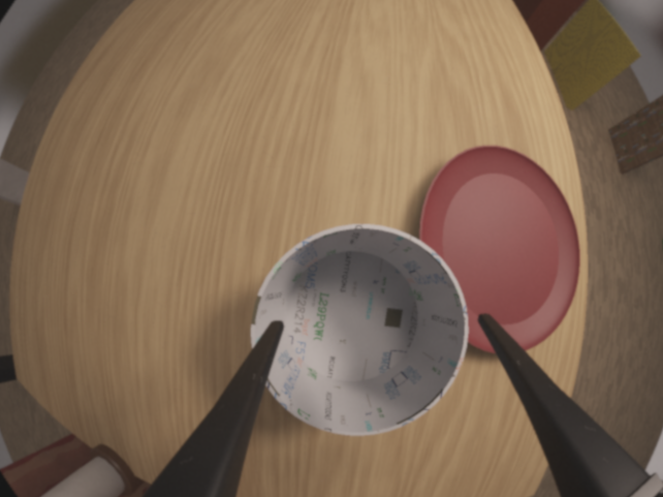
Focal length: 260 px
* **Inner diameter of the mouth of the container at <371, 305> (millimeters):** 126
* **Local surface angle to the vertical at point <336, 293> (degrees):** 90
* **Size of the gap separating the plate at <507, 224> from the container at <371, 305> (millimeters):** 7
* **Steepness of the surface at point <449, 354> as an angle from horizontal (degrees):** 90
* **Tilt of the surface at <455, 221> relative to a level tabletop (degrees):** 0
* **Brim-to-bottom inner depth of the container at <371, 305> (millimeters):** 89
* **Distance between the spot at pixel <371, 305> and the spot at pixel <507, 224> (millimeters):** 175
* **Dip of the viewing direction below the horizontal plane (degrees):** 82
